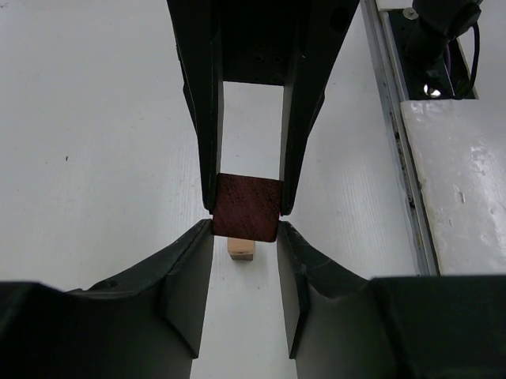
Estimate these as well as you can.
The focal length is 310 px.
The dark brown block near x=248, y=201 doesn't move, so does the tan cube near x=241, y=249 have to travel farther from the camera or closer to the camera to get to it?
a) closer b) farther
a

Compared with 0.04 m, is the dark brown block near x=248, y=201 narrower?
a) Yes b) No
a

